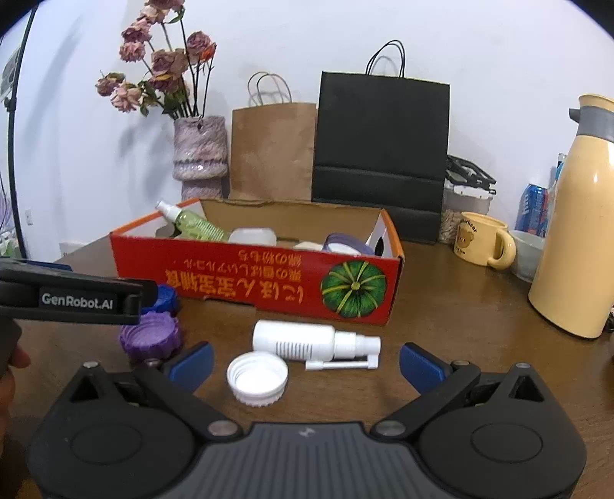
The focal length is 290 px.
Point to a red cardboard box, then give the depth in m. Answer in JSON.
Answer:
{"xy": [253, 280], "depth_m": 0.272}

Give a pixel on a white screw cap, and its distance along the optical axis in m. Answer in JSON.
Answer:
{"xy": [257, 379], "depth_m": 0.180}

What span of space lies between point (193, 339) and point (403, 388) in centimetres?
18.1

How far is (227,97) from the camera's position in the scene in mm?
599

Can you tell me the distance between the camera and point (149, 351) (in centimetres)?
19.2

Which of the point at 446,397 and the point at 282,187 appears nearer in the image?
the point at 446,397

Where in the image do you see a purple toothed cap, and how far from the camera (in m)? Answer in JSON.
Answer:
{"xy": [150, 338], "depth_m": 0.199}

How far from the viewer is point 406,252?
478 millimetres

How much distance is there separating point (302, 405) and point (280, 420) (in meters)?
0.02

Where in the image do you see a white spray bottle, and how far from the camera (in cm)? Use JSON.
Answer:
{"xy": [312, 342], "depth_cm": 20.9}

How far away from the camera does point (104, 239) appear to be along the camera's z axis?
49.1 centimetres

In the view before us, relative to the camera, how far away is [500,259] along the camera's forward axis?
402 mm

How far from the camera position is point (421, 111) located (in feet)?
1.44

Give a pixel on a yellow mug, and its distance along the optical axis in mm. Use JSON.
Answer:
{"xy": [482, 243], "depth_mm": 430}

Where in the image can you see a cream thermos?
(575, 218)

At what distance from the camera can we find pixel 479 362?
220 millimetres

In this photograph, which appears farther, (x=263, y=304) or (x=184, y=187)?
(x=184, y=187)

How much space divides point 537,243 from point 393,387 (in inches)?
18.35

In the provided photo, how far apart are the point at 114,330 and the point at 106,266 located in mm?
202

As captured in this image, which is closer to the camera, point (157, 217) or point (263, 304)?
point (263, 304)

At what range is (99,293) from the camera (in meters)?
0.10

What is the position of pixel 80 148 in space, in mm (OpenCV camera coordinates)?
(-862, -490, 738)

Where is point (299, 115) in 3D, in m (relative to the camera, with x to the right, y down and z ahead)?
(-0.018, -0.346, 0.541)
